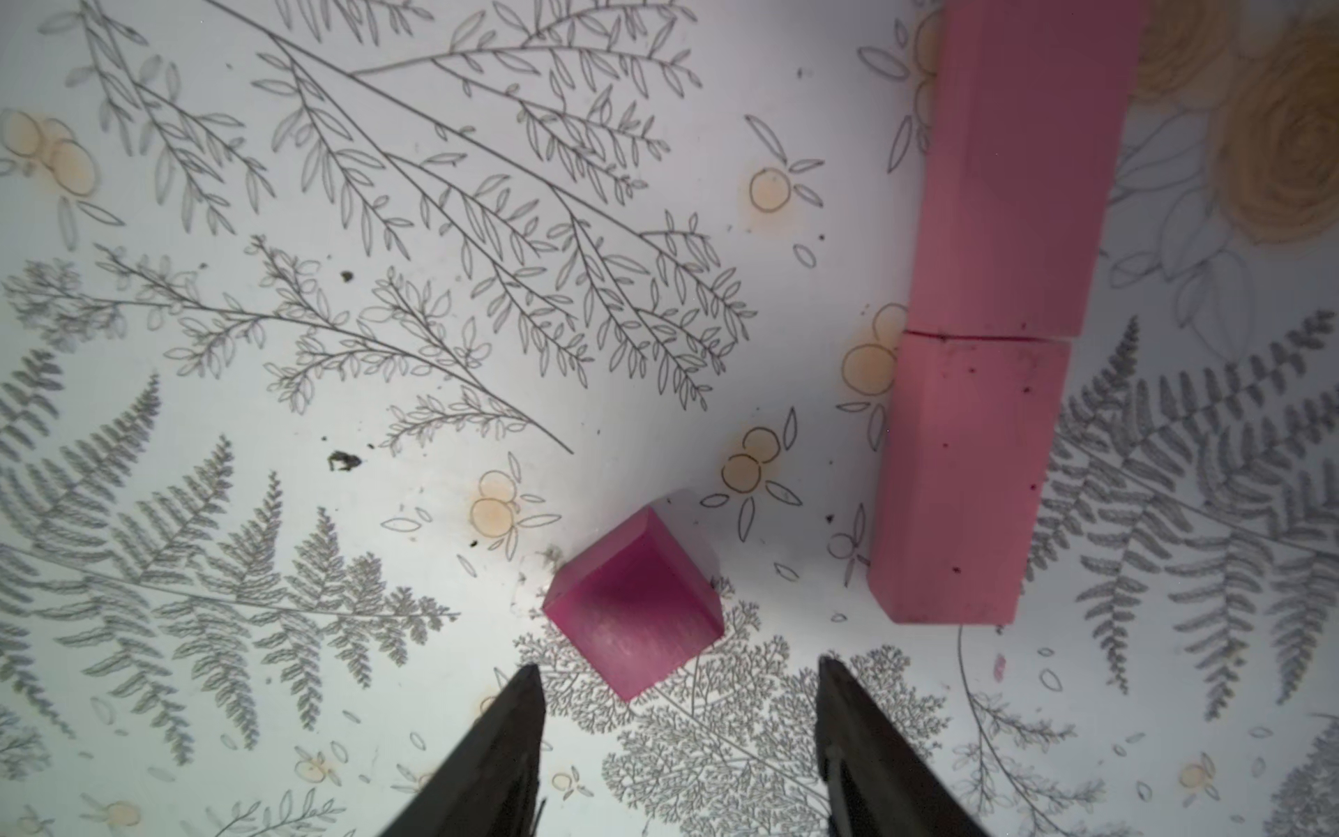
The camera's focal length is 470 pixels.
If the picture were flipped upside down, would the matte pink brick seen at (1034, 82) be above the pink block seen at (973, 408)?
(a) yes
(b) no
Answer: b
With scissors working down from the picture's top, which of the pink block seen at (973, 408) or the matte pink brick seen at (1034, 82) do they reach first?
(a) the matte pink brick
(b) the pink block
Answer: a
